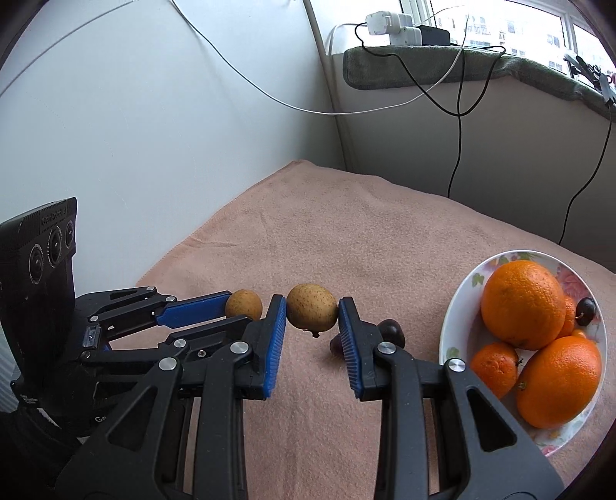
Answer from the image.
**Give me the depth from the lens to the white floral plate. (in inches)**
5.3

